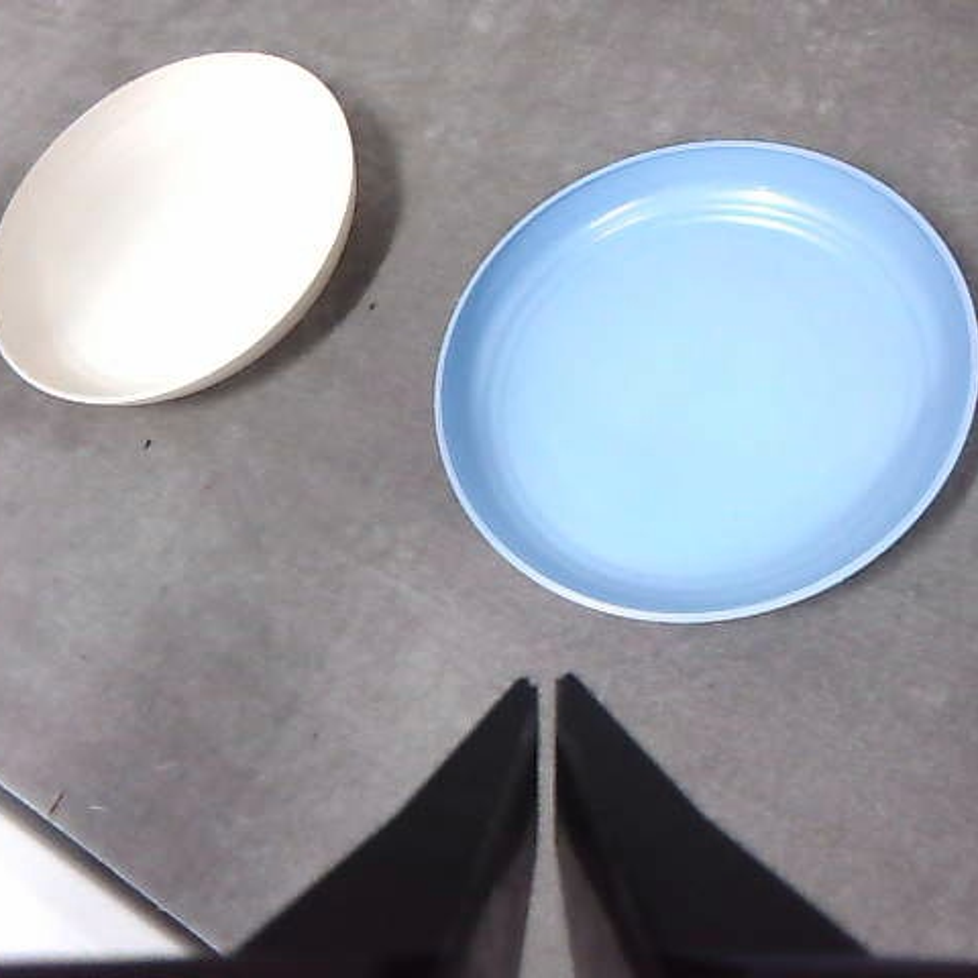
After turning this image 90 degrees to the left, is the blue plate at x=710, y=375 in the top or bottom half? top
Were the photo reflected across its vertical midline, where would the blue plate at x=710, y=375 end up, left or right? left
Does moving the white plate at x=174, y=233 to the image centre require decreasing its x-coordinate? no
